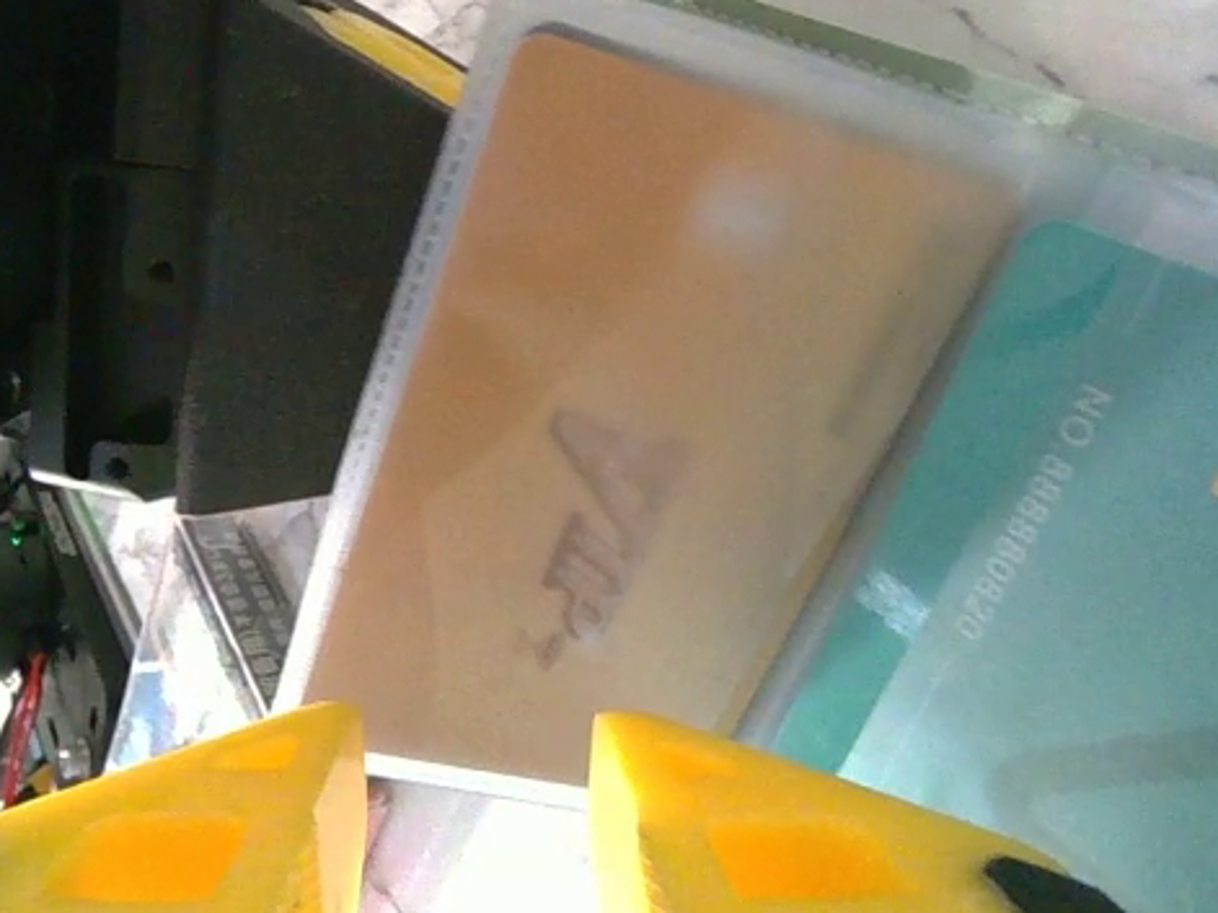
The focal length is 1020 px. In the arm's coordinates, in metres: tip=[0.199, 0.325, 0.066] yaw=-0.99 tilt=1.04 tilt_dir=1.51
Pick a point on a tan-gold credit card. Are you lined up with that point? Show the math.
Tan-gold credit card: at (707, 285)
Where the gripper would land, going straight down: (751, 704)
Error right in the picture: about 0.012 m (as if seen from straight overhead; perspective puts the point's pixel left of the landing spot)
Error up in the picture: about 0.044 m
Picture right, in the arm's axes = (cos(yaw), sin(yaw)) = (cos(-0.99), sin(-0.99)) = (0.549, -0.836)
Picture up, in the arm's axes = (-sin(yaw), cos(yaw)) = (0.836, 0.549)
Move = error right * picture right + error up * picture up = 0.012 * (0.549, -0.836) + 0.044 * (0.836, 0.549) = (0.043, 0.014) m
New position = tip + move = (0.199, 0.325) + (0.043, 0.014) = (0.242, 0.339) m
Length of the move = sqrt(0.043^2 + 0.014^2) = 0.045 m
Lined up (within 0.02 m)? 0.045 >= 0.02, so no
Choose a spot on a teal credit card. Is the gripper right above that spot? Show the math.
Teal credit card: at (1056, 665)
Where the gripper would land, going straight down: (751, 704)
Error right in the picture: about 0.032 m
Error up in the picture: about 0.009 m
Picture right, in the arm's axes = (cos(yaw), sin(yaw)) = (cos(-0.99), sin(-0.99)) = (0.549, -0.836)
Picture up, in the arm's axes = (-sin(yaw), cos(yaw)) = (0.836, 0.549)
Move = error right * picture right + error up * picture up = 0.032 * (0.549, -0.836) + 0.009 * (0.836, 0.549) = (0.025, -0.022) m
New position = tip + move = (0.199, 0.325) + (0.025, -0.022) = (0.224, 0.303) m
Length of the move = sqrt(0.025^2 + (-0.022)^2) = 0.033 m
Lined up (within 0.02 m)? 0.033 >= 0.02, so no
